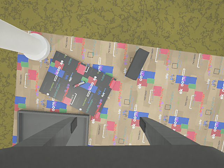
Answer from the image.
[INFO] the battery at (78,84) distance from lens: 36 centimeters
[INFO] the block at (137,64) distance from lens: 33 centimeters
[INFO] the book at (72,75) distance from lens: 37 centimeters
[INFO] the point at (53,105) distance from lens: 39 centimeters
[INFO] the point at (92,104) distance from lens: 38 centimeters
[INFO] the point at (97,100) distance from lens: 38 centimeters
